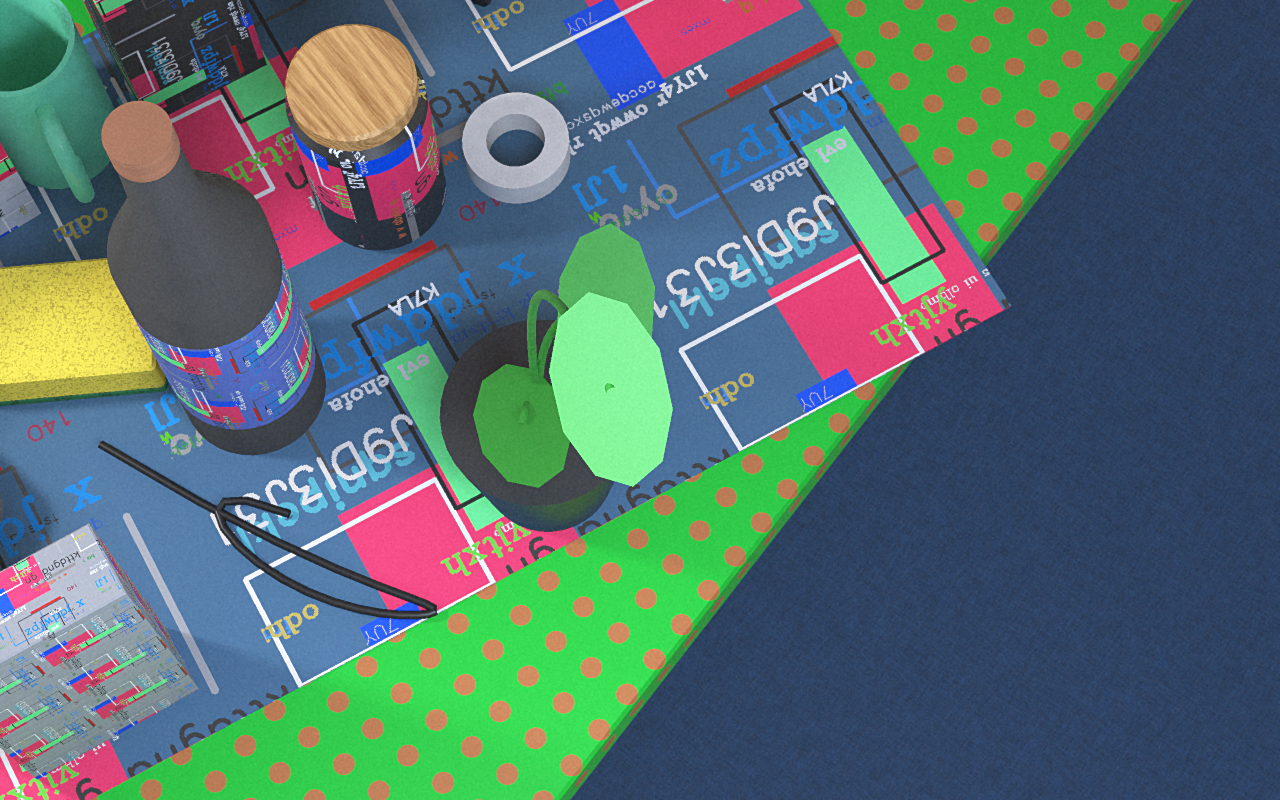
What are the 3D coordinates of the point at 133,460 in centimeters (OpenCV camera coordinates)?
(-26.6, 3.2, 132.1)

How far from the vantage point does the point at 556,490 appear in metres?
1.222

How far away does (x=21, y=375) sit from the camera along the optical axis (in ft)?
4.288

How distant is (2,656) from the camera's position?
1.108 metres

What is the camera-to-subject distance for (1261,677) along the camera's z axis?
213.4cm

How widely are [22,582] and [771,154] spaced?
485 millimetres

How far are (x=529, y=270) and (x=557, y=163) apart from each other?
60 mm

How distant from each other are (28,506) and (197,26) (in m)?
0.269

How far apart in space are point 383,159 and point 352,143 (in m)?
0.023

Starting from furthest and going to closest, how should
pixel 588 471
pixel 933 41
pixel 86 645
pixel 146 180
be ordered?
1. pixel 933 41
2. pixel 588 471
3. pixel 86 645
4. pixel 146 180

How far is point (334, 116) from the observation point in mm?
1244

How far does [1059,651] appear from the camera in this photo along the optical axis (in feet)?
7.040

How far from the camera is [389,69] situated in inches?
49.33

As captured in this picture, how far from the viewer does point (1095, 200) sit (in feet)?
7.525

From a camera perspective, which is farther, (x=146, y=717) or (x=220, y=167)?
(x=220, y=167)

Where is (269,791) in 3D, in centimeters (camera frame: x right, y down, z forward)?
(-18.6, 19.6, 126.3)
